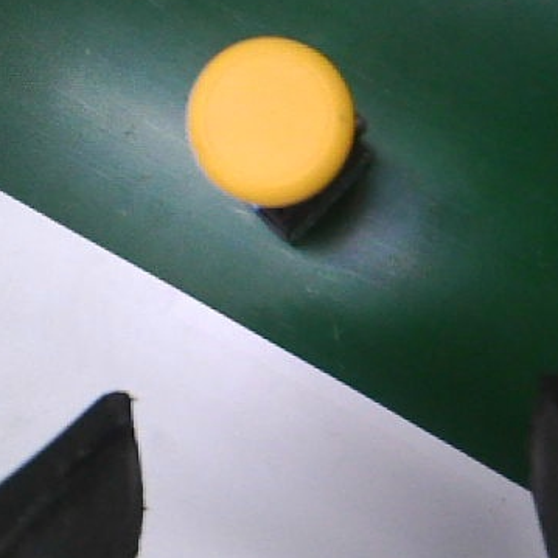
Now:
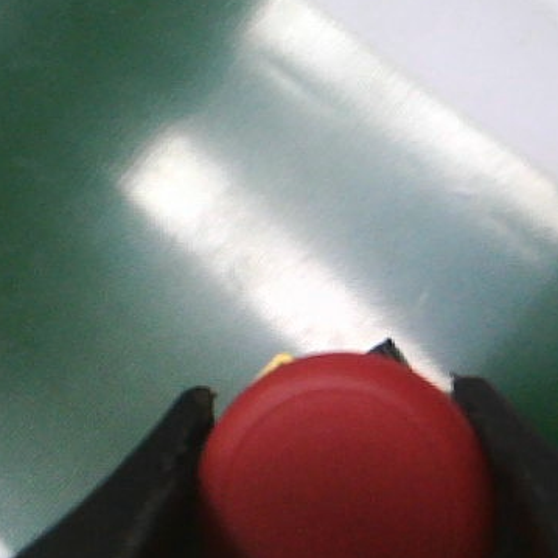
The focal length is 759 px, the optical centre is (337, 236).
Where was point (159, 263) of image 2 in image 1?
hidden
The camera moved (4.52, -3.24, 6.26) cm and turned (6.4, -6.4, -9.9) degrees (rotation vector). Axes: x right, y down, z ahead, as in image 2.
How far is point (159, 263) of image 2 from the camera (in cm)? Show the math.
Match in image 1: hidden, so can't triangulate
Depth by eye ≈ 18.8 cm
